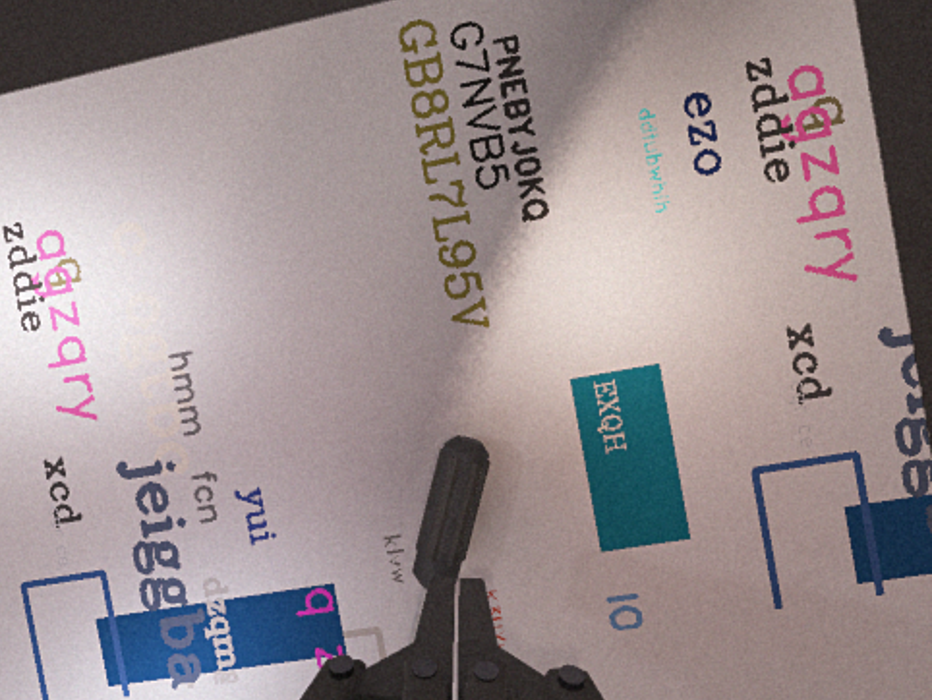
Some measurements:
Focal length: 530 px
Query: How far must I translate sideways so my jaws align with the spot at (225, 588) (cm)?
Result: Left by 8 centimeters
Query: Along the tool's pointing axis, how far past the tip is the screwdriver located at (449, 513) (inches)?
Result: Roughly 1 inch
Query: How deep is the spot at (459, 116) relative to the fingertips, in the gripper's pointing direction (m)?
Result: Roughly 0.06 meters
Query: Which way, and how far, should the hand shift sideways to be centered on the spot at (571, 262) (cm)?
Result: Right by 3 centimeters
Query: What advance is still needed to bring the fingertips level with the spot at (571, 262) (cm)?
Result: Roughly 5 centimeters
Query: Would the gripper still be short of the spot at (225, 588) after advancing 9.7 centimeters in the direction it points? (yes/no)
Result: No
